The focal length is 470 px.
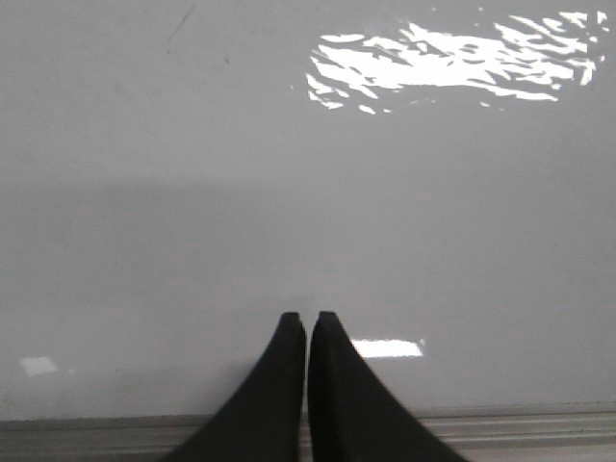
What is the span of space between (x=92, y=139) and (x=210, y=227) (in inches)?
2.00

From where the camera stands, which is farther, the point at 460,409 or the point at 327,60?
the point at 327,60

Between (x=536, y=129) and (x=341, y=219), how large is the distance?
0.08 m

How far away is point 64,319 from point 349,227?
9.6cm

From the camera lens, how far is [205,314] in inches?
6.09

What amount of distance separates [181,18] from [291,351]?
0.13m

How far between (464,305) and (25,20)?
0.594 feet

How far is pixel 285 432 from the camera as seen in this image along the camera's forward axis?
67 millimetres

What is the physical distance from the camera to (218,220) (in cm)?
16.0

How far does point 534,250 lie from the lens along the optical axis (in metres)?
0.16

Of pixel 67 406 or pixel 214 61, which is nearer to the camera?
pixel 67 406

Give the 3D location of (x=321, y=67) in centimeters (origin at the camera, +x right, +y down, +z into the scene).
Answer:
(0.5, -5.2, 17.2)

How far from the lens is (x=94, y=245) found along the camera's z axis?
0.16 meters

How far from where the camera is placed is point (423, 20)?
6.87 inches

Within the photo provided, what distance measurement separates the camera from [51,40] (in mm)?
169

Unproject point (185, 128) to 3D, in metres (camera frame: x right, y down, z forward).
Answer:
(-0.043, -0.029, 0.166)

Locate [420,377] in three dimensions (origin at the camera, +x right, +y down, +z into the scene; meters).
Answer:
(0.035, 0.052, 0.148)

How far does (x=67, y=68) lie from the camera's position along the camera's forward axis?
16.7cm

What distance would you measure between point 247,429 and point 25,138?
0.14 m

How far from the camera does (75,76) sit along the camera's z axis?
167 millimetres
